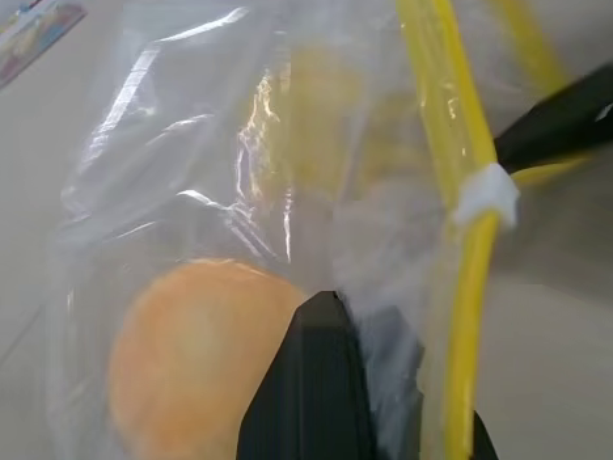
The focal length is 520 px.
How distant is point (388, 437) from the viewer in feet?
0.21

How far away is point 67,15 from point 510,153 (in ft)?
1.14

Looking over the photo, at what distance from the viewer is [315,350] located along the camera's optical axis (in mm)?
70

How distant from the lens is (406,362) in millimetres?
67

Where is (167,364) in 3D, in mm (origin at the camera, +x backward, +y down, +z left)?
(-120, 32, 33)

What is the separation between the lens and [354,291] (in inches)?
3.30

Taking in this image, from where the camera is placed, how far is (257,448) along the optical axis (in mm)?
62

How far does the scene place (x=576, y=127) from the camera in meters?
0.13

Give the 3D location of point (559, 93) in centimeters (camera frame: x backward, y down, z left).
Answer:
(-14.5, -3.7, -7.0)

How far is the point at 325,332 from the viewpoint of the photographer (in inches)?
2.87

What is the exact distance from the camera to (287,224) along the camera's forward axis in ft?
0.43

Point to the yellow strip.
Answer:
(468, 296)

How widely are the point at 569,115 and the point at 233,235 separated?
92 mm
